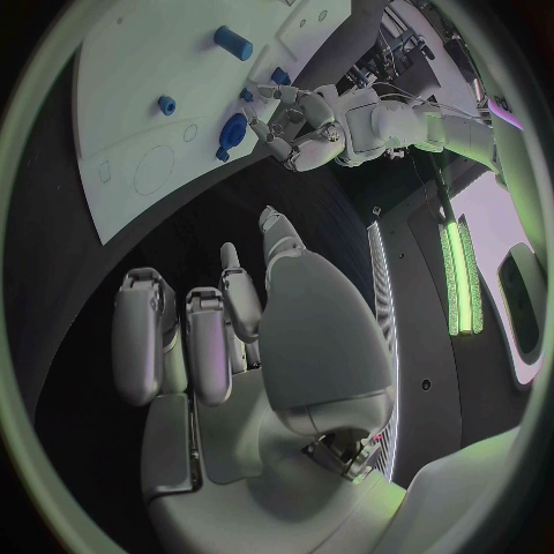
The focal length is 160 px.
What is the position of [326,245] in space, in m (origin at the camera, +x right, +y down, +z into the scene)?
(0.515, -0.241, 1.434)

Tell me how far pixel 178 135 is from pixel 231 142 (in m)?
0.117

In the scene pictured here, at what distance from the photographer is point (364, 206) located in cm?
282.2

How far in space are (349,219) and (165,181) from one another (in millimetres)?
2560

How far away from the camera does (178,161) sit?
0.180 metres

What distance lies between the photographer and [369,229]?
301.5cm

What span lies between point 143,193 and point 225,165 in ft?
0.842

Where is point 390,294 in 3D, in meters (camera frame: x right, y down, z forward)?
(1.885, 0.237, 2.052)

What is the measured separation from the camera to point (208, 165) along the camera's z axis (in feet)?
0.851

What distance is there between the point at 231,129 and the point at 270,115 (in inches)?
6.65

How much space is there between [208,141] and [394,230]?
3.362 metres

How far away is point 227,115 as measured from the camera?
0.195m

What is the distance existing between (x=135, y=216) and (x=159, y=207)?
2.99 inches

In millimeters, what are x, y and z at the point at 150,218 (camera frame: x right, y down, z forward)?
(-222, -84, 225)

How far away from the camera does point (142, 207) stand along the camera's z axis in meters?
0.172

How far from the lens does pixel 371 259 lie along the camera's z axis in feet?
8.411

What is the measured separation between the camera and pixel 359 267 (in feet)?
6.388

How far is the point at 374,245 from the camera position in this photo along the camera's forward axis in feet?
8.929
